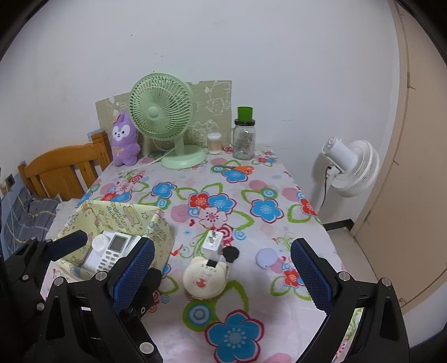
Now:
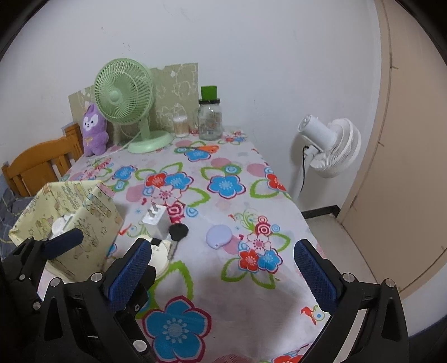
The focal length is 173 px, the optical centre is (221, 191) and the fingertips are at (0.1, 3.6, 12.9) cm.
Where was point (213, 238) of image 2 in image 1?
[262, 260]
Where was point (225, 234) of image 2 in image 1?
[271, 256]
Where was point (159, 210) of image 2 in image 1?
[217, 236]
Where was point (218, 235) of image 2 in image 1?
[266, 257]
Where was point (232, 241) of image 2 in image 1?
[277, 262]
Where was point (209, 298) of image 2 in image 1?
[262, 309]
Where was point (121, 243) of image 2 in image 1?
[175, 264]
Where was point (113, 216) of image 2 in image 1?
[168, 239]
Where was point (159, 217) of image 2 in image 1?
[218, 243]
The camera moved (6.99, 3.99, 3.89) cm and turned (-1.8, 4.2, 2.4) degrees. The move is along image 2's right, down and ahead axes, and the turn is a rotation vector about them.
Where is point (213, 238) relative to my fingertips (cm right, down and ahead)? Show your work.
In image 1: (262, 260)
Lens distortion: too large to triangulate
Depth ≈ 25.7 cm
Right of the camera ≈ -1.2 cm
Down from the camera ≈ 7.2 cm
Offset = (right, down, depth) - fingertips = (-1.2, 7.2, 25.7) - (0.1, 3.6, 12.9) = (-1.3, 3.6, 12.8) cm
Between the fingers? no
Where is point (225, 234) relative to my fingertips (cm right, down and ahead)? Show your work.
In image 1: (271, 256)
Lens distortion: too large to triangulate
Depth ≈ 26.3 cm
Right of the camera ≈ 0.5 cm
Down from the camera ≈ 6.7 cm
Offset = (right, down, depth) - fingertips = (0.5, 6.7, 26.3) - (0.1, 3.6, 12.9) = (0.4, 3.1, 13.4) cm
Between the fingers? no
